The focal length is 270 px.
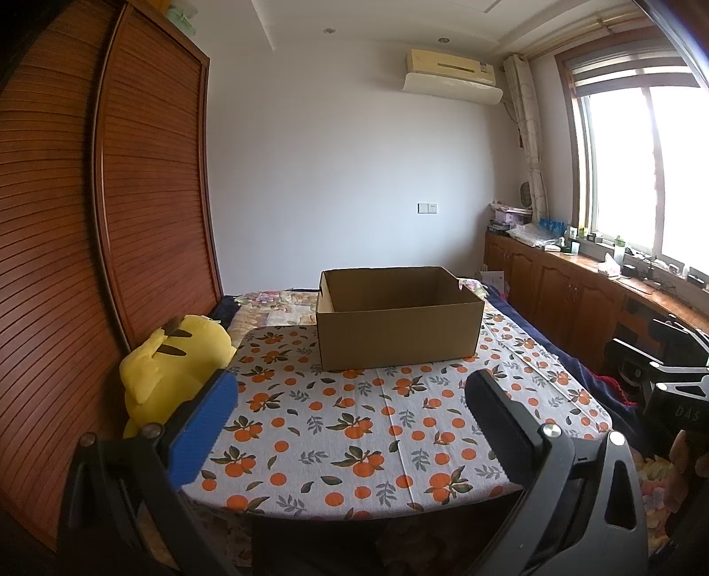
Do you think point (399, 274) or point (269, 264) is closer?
point (399, 274)

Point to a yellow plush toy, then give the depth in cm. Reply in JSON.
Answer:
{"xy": [173, 368], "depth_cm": 55.9}

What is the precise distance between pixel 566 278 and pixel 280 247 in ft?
7.128

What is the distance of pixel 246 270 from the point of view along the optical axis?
2.296 metres

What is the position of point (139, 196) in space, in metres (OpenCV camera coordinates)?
(-0.685, -0.310, 0.634)

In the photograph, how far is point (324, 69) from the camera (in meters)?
1.688

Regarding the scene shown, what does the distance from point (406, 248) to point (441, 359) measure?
1908mm

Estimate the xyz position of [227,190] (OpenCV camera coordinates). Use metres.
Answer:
(-1.064, -0.872, 2.024)

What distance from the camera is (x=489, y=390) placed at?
9.0 cm

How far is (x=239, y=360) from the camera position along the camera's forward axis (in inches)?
20.48

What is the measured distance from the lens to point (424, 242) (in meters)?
2.299

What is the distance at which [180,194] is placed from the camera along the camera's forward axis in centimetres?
90.3

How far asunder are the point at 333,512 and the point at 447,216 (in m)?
2.356

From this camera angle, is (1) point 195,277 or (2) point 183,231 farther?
(1) point 195,277

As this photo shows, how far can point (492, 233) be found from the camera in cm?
217.1

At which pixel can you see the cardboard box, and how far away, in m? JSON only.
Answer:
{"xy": [399, 321], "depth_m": 0.455}

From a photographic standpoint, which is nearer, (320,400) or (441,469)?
(441,469)

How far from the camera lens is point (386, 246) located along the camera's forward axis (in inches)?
90.33

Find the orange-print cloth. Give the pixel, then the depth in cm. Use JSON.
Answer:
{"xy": [355, 426], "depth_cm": 36.5}

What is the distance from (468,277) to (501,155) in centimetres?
124.0
